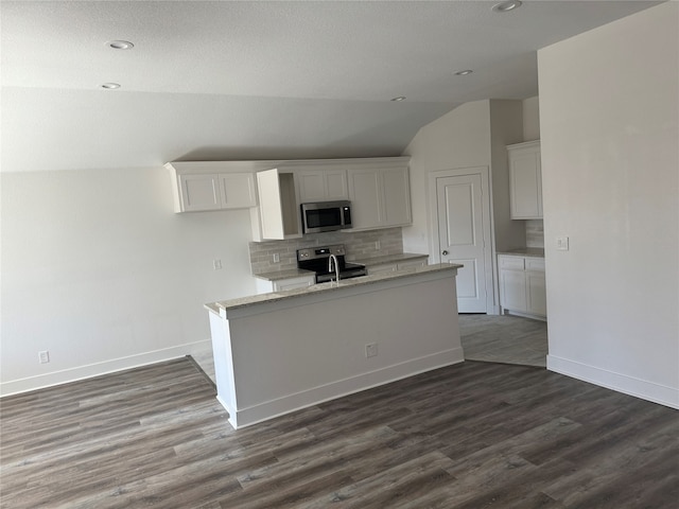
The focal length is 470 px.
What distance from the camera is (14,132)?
425 centimetres

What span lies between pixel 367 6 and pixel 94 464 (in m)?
3.50

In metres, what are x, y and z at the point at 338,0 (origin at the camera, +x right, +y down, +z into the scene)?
(0.00, -1.40, 2.59)

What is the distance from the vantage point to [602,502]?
96.1 inches

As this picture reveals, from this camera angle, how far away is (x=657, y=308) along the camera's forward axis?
11.1 ft

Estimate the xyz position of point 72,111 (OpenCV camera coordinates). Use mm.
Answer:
(-2398, -1282, 4215)

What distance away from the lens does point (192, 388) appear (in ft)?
15.1

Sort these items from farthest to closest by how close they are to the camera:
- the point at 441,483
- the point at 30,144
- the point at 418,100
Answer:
the point at 418,100 > the point at 30,144 > the point at 441,483

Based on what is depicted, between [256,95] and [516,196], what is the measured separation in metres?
3.52

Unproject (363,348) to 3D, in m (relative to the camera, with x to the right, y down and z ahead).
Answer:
(0.21, 0.83, 4.17)

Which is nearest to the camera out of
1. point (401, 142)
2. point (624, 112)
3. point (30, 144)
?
point (624, 112)

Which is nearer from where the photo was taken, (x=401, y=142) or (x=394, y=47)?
(x=394, y=47)

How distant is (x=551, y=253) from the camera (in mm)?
4113

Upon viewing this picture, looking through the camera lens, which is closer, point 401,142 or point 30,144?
point 30,144

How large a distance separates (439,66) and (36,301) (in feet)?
15.4

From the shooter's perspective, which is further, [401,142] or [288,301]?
[401,142]

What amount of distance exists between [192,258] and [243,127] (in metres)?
1.71

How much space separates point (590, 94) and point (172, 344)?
5.03 m

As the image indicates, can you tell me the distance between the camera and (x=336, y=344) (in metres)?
4.04

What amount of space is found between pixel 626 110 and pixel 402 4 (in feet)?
6.22

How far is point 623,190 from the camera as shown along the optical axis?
3488mm

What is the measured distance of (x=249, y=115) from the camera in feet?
16.4

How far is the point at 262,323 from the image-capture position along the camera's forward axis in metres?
3.69
